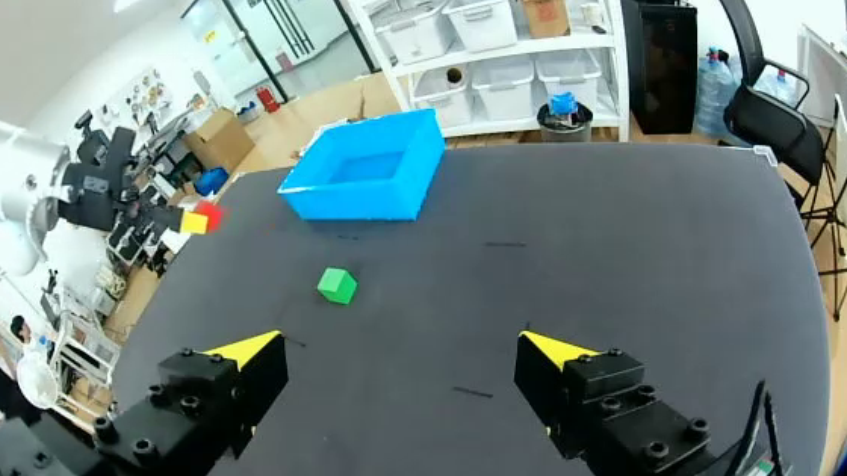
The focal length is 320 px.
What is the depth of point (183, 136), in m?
2.93
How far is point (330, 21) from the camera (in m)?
3.12
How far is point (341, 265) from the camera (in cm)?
41.3
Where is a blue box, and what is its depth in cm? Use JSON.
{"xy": [365, 173], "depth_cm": 53.9}
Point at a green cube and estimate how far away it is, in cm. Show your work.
Position in the image: (338, 286)
Opposite edges: (320, 277), (354, 294)
Span in the image = sqrt((354 - 320)^2 + (294 - 277)^2) = 38 px
Physical span: about 4.5 cm
Depth = focal length * physical span / span in the image = 320 * 4.5 / 38 = 37.9 cm
